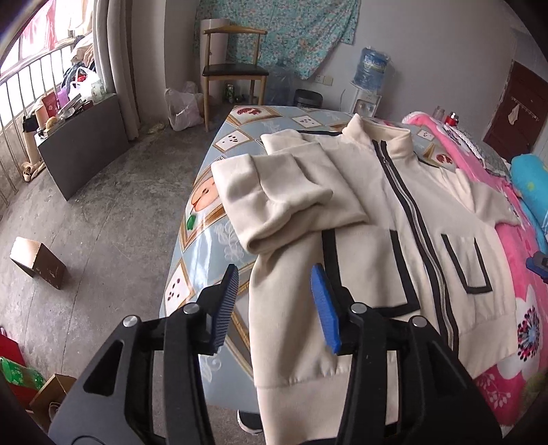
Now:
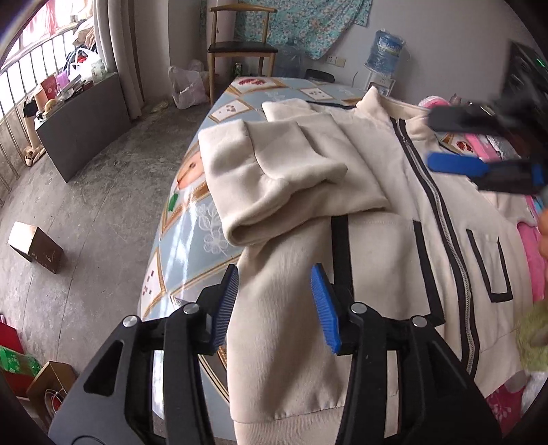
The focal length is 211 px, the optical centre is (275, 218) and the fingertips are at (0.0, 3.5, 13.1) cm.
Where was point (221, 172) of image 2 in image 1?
[236, 198]
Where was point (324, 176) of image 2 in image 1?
[315, 200]
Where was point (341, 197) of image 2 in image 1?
[329, 215]
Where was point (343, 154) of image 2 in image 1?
[330, 179]
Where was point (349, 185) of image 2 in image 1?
[335, 205]
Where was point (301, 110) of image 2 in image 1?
[294, 140]
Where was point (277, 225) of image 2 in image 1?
[282, 238]
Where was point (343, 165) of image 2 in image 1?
[330, 190]
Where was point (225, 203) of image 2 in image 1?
[241, 223]
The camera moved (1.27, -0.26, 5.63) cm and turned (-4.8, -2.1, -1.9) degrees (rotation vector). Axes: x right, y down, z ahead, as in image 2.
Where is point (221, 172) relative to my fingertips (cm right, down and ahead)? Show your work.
Same point in image 1: (236, 198)
Lens distortion: small
Without the rotation = (236, 198) rotated by (4.8, 2.1, 1.9) degrees = (245, 179)
Shift in x = 245 − 221 = 24 px
Pixels from centre = 245 − 275 = -30 px
Depth = (focal length × move right − pixels from centre × move ahead) / shift = (211 × 1.27 − (-30) × 5.63) / 24 = (267.97 − (-168.9)) / 24 = 436.87 / 24 = 18.2 cm
Right of the camera ≈ -4.9 cm
Down from the camera ≈ -4.1 cm
Offset = (right, down, depth) − fingertips = (-4.9, -4.1, 18.2) − (0.0, 3.5, 13.1) = (-4.9, -7.6, 5.1) cm
Between the fingers? no
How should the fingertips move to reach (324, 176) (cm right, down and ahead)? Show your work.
Same point in image 1: (315, 200)
Lens distortion: small
Without the rotation = (315, 200) rotated by (4.8, 2.1, 1.9) degrees = (324, 183)
Shift in y = 183 − 176 = 7 px, too small to triangulate
Estimated depth ≈ 18.4 cm
Right of the camera = (x − centre x) × depth / focal length = (324 − 275) × 18.4 / 211 = 4.3 cm
Down from the camera = (y − centre y) × depth / focal length = (176 − 218) × 18.4 / 211 = -3.7 cm
Offset = (right, down, depth) − fingertips = (4.3, -3.7, 18.4) − (0.0, 3.5, 13.1) = (4.3, -7.2, 5.3) cm
Between the fingers? no
